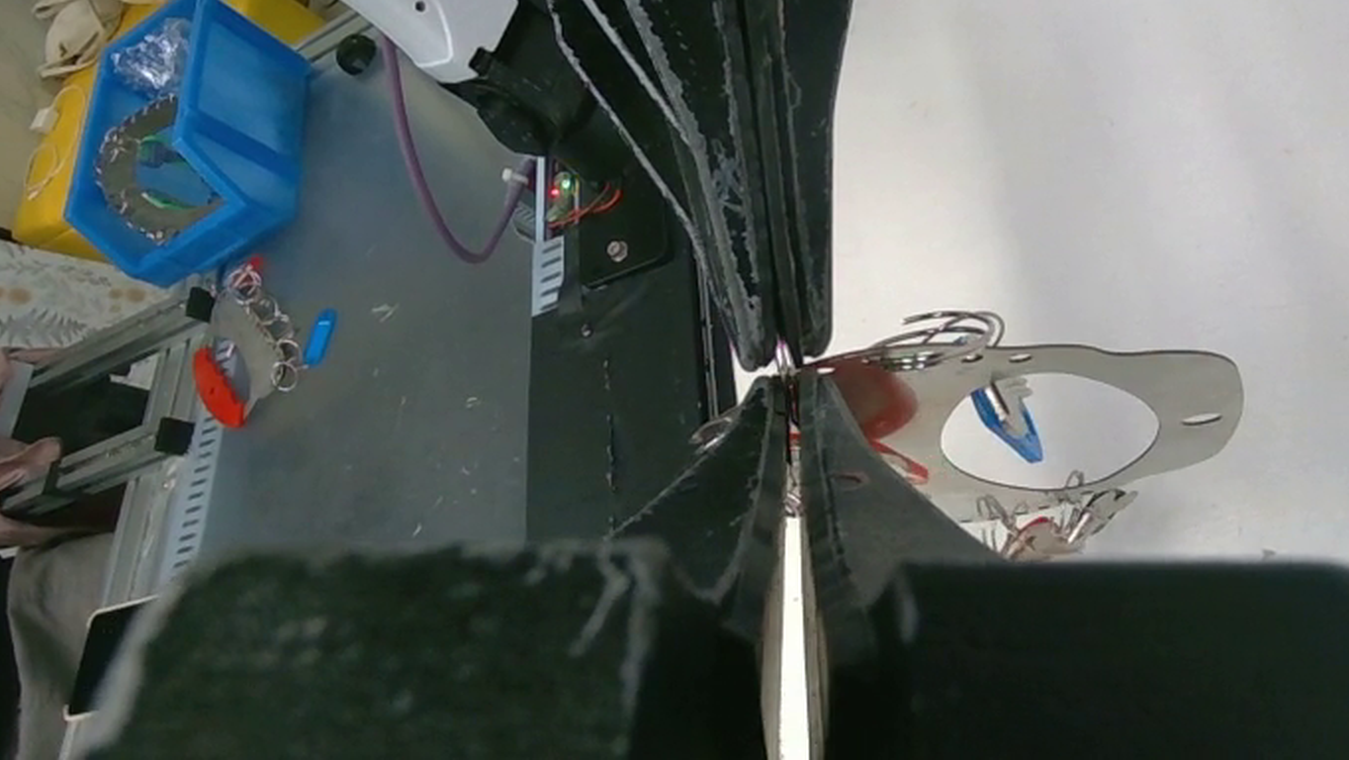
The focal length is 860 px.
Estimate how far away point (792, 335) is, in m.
0.138
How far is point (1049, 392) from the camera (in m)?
0.383
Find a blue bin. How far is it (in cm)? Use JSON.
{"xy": [238, 127], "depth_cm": 74.5}
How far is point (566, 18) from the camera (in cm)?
15.6
